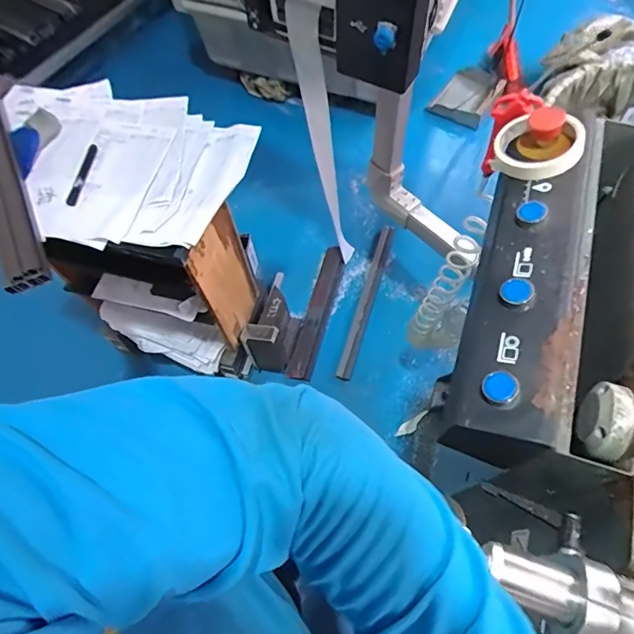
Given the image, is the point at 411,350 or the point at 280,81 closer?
the point at 411,350

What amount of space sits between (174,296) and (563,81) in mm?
1235

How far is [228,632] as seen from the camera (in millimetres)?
300

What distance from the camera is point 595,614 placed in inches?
12.28

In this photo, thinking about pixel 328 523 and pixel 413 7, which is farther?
pixel 413 7

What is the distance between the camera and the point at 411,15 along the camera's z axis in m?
0.725

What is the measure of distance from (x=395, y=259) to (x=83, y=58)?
197.5cm

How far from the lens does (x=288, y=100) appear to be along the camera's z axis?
2.280m

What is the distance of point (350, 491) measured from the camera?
24.8 centimetres

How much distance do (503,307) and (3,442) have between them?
1.365 feet

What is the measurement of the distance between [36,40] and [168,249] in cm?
219.5

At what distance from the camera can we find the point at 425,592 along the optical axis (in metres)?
0.230

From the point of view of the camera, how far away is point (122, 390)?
0.257m

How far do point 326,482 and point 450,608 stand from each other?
8.3 cm

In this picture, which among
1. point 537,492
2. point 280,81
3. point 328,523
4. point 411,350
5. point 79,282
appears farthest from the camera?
point 280,81

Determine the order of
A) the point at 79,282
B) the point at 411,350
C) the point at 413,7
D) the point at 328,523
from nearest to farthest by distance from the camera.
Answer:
the point at 328,523
the point at 413,7
the point at 79,282
the point at 411,350

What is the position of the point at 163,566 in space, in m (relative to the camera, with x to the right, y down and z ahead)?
(-0.074, 0.120, 0.222)

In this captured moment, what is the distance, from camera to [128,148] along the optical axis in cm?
94.4

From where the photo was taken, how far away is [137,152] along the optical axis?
938mm

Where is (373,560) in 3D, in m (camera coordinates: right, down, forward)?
(0.029, 0.126, 0.239)

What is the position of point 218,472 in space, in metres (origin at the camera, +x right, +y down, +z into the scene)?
(-0.051, 0.080, 0.239)

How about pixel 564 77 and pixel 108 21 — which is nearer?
pixel 564 77

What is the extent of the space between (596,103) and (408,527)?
156.2 cm
